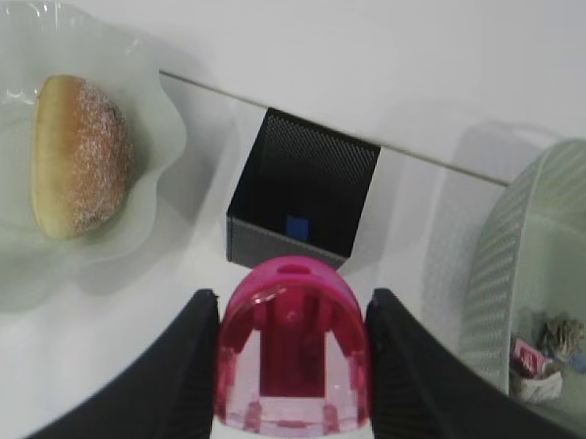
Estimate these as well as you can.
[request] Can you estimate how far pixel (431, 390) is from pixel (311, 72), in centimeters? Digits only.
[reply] 37.7
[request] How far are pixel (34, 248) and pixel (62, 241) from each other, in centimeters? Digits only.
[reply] 2.9
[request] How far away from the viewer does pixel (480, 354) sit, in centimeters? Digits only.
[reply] 30.5
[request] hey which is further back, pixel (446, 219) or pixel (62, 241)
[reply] pixel (446, 219)
